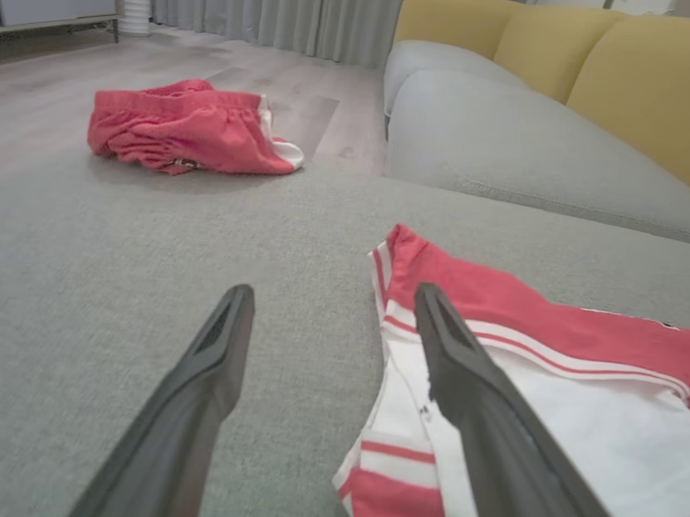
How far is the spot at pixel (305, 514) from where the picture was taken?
Its depth is about 6.1 inches.

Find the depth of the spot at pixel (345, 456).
About 6.9 inches.

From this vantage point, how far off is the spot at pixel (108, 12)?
It's roughly 92.4 inches from the lens.

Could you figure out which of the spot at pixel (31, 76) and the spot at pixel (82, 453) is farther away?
Farther: the spot at pixel (31, 76)

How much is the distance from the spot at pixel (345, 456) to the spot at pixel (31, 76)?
87.3 inches

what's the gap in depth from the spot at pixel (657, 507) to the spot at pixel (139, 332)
About 1.9 inches.

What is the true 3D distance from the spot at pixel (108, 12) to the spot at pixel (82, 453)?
Around 117.8 inches.

